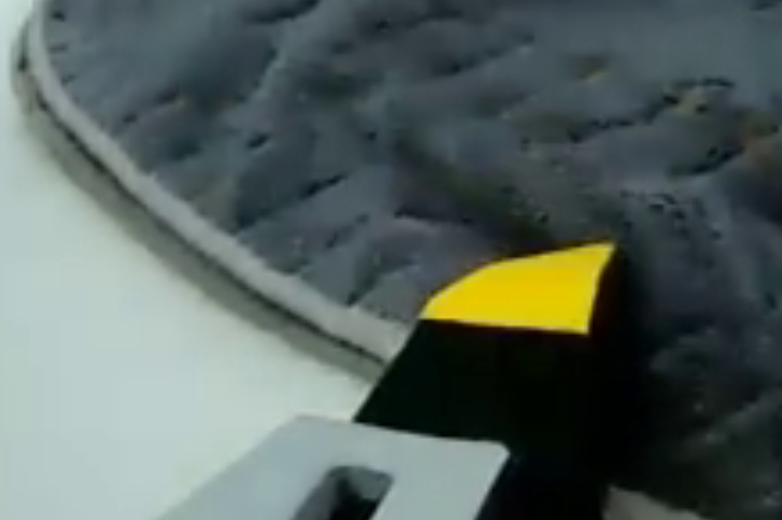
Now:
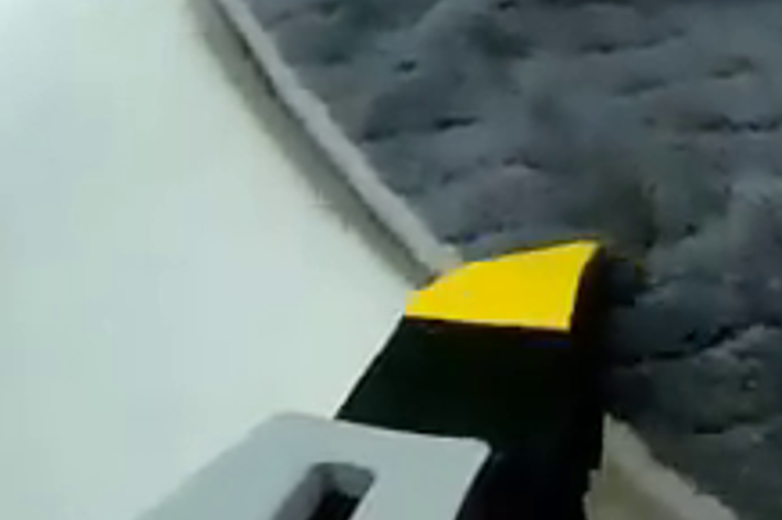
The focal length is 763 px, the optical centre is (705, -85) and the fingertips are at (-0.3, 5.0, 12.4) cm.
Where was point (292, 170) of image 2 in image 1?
[170, 274]
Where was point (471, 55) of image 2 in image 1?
[318, 109]
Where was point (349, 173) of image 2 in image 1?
[232, 267]
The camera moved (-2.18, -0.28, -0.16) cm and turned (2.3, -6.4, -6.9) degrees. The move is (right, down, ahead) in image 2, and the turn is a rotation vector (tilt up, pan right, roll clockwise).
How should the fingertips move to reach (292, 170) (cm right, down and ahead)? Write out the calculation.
Same point in image 1: (170, 274)
Lens distortion: too large to triangulate
Depth ≈ 15.2 cm
Right of the camera ≈ -9.7 cm
Down from the camera ≈ 6.0 cm
Offset = (right, down, depth) - fingertips = (-9.7, 6.0, 15.2) - (-0.3, 5.0, 12.4) = (-9.4, 1.0, 2.8) cm
Between the fingers? no
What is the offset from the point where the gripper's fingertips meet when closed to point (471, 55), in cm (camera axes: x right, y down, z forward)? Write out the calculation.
Same point in image 1: (318, 109)
Lens distortion: too large to triangulate
Depth ≈ 16.6 cm
Right of the camera ≈ -5.3 cm
Down from the camera ≈ 3.2 cm
Offset = (right, down, depth) - fingertips = (-5.3, 3.2, 16.6) - (-0.3, 5.0, 12.4) = (-5.0, -1.8, 4.2) cm
Between the fingers? no
